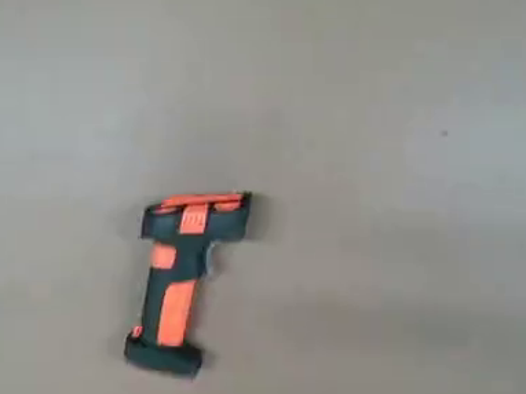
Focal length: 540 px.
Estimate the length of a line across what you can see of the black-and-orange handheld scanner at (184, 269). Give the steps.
Actual span: about 18.1 cm
Opposite edges: (163, 371), (200, 194)
Apparent span = sqrt((200 - 163)^2 + (371 - 194)^2) = 181 px
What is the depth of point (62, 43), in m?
0.515
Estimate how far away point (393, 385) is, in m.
0.567
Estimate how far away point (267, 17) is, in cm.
50.9
